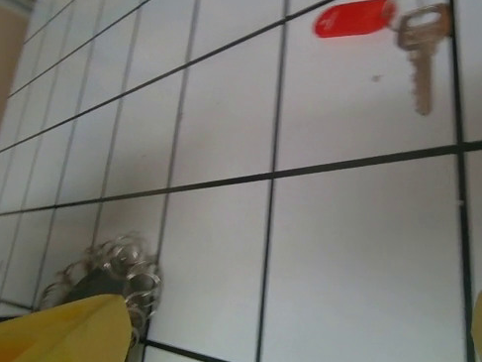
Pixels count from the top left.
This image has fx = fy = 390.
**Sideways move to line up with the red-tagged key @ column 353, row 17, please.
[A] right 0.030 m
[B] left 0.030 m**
[A]

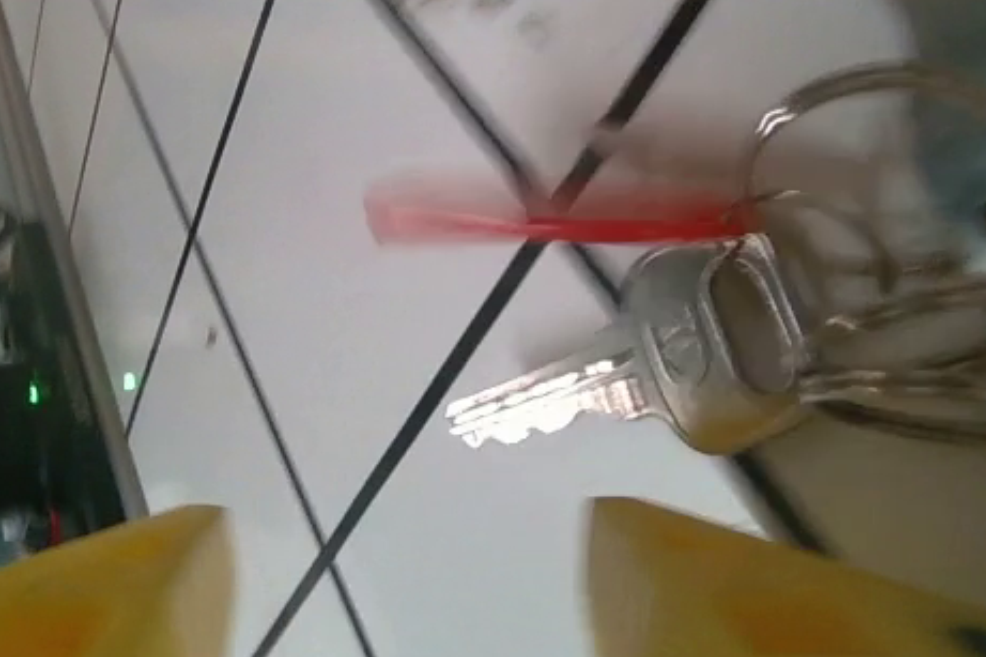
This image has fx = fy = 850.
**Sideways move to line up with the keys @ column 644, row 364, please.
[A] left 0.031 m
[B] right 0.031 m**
[B]

